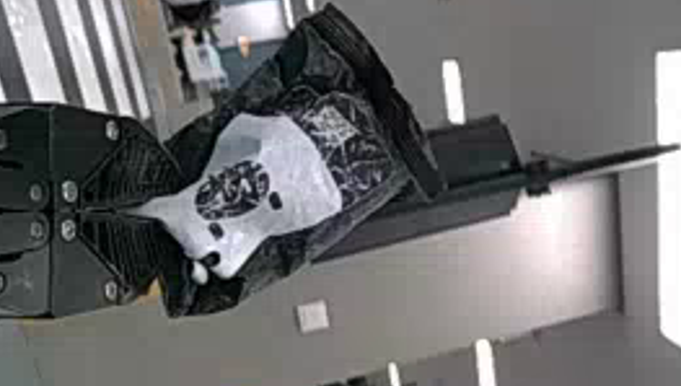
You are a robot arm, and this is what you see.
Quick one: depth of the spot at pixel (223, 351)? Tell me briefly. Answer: From the lens, the spot at pixel (223, 351) is about 244.0cm away.
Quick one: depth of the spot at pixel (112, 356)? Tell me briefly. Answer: From the lens, the spot at pixel (112, 356) is about 236.3cm away.
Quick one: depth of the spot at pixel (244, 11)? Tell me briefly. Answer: From the lens, the spot at pixel (244, 11) is about 1168.2cm away.
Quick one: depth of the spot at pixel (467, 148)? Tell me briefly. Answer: From the lens, the spot at pixel (467, 148) is about 175.7cm away.
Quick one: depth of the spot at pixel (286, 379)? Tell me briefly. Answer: From the lens, the spot at pixel (286, 379) is about 251.4cm away.
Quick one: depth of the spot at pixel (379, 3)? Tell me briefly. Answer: From the lens, the spot at pixel (379, 3) is about 609.6cm away.
